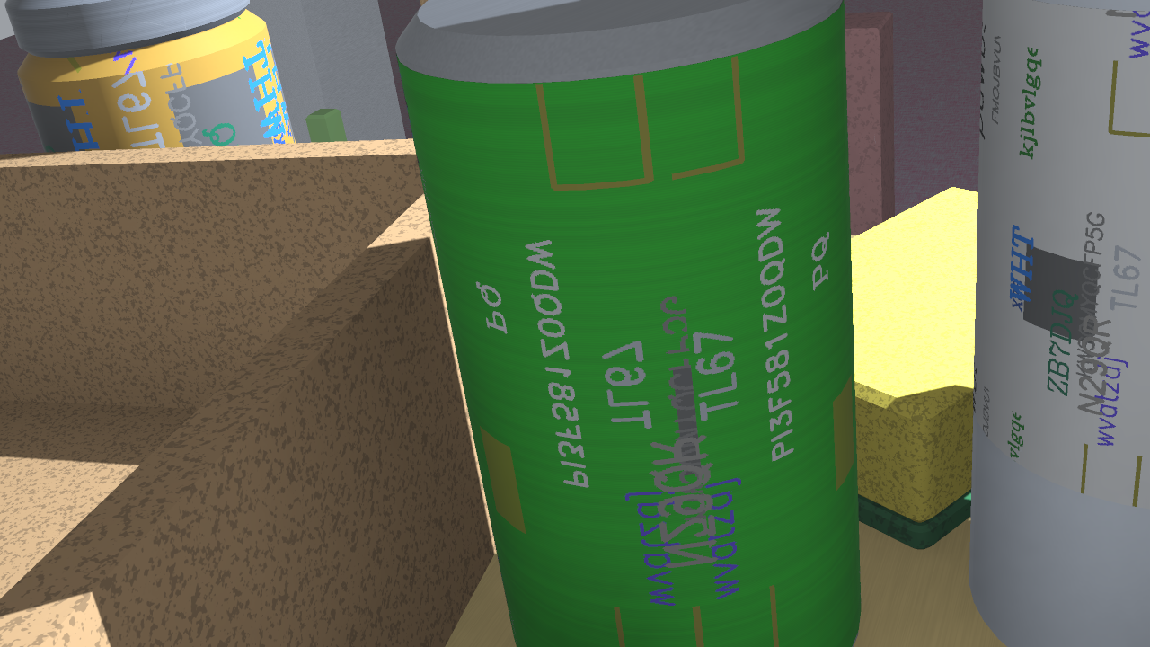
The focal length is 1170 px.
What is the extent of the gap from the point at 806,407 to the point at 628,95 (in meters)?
0.058

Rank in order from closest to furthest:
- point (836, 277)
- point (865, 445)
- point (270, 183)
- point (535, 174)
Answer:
point (535, 174), point (836, 277), point (865, 445), point (270, 183)

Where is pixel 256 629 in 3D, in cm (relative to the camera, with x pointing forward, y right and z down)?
(16.7, -4.6, 4.4)

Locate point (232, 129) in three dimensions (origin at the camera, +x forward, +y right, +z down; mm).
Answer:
(317, -93, -52)

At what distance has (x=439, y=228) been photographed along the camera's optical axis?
0.174 metres

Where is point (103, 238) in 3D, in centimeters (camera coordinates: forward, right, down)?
(30.5, -12.3, -2.2)

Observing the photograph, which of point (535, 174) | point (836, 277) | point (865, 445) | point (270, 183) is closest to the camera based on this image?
point (535, 174)

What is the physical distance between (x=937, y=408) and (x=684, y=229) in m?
0.092

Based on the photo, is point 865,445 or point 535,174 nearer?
point 535,174

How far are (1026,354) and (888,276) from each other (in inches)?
3.65

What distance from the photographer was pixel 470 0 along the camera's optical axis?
17.5cm

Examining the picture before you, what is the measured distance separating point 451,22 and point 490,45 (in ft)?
0.045

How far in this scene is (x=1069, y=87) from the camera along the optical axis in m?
0.158

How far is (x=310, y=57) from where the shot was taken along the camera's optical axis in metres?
1.921

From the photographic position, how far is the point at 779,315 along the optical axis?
6.52 inches

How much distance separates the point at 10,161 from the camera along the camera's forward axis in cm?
30.8

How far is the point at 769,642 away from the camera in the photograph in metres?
0.189

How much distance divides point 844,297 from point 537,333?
49 mm

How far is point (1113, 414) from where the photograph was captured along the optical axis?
17.3cm

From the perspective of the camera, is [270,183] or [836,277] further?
[270,183]

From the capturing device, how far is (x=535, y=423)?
0.174 meters

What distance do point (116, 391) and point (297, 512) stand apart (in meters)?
0.177
